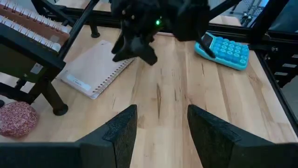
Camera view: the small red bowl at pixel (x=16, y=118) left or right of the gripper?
Left, as far as I can tell.

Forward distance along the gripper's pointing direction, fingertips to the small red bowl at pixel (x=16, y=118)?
About 12.9 cm, forward only.

